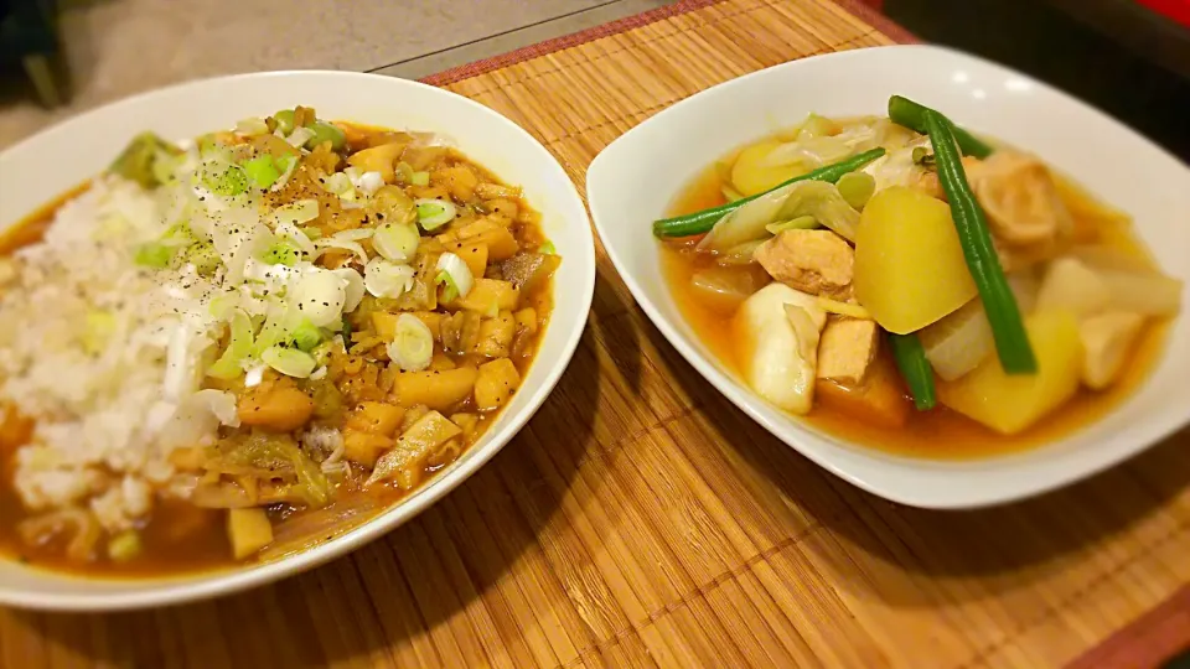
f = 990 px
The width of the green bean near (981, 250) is 10 millimeters.
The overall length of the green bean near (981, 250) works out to 89 millimeters.
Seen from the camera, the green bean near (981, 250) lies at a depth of 314 millimeters.
